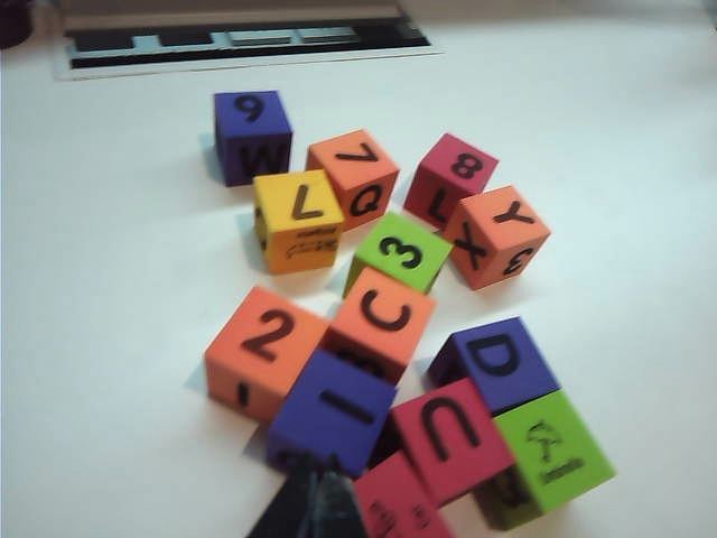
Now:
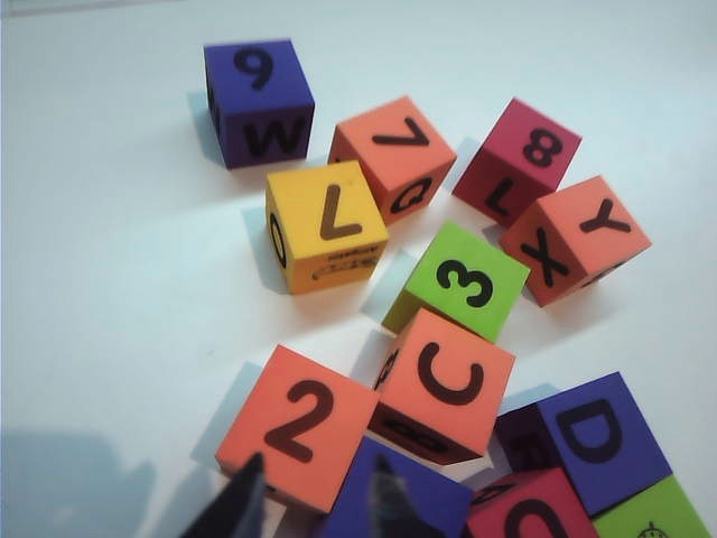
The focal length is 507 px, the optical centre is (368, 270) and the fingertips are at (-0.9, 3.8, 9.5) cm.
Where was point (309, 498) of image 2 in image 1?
[271, 382]
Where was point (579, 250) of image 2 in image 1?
[492, 235]
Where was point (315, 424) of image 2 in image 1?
[280, 337]
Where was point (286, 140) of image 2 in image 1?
[271, 161]
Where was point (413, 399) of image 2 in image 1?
[356, 326]
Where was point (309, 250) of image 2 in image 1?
[283, 226]
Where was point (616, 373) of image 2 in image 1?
[517, 318]
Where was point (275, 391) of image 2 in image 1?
[250, 315]
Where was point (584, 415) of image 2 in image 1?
[489, 343]
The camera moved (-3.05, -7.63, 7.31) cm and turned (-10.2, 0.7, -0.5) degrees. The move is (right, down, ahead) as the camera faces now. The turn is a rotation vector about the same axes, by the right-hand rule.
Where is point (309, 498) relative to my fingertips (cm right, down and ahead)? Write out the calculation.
Match in image 1: (271, 382)
Lens distortion: small
Without the rotation = (271, 382) rotated by (10.2, -0.7, 0.5) degrees = (266, 289)
Shift in y = 289 − 498 = -209 px
Pixels from centre = 289 − 270 = 19 px
Depth = (focal length × move down − pixels from centre × move ahead) / shift = (507 × (-7.63) − 19 × 7.31) / (-209) = (-3868.41 − 138.89) / (-209) = -4007.3 / (-209) = 19.2 cm
Right of the camera = (x − centre x) × depth / focal length = (309 − 368) × 19.2 / 507 = -2.2 cm
Down from the camera = (y − centre y) × depth / focal length = (498 − 270) × 19.2 / 507 = 8.6 cm
Offset = (right, down, depth) − fingertips = (-2.2, 8.6, 19.2) − (-0.9, 3.8, 9.5) = (-1.3, 4.8, 9.7) cm
Is that point where the fingertips would close? no
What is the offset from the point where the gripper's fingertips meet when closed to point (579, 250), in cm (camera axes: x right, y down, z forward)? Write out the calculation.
Match in image 1: (492, 235)
Lens distortion: small
Without the rotation = (492, 235) rotated by (10.2, -0.7, 0.5) degrees = (490, 144)
Shift in y = 144 − 250 = -106 px
Pixels from centre = 144 − 270 = -126 px
Depth = (focal length × move down − pixels from centre × move ahead) / shift = (507 × (-7.63) − (-126) × 7.31) / (-106) = (-3868.41 − (-921.06)) / (-106) = -2947.35 / (-106) = 27.8 cm
Right of the camera = (x − centre x) × depth / focal length = (579 − 368) × 27.8 / 507 = 11.6 cm
Down from the camera = (y − centre y) × depth / focal length = (250 − 270) × 27.8 / 507 = -1.1 cm
Offset = (right, down, depth) − fingertips = (11.6, -1.1, 27.8) − (-0.9, 3.8, 9.5) = (12.5, -4.9, 18.3) cm
Is that point where the fingertips would close? no
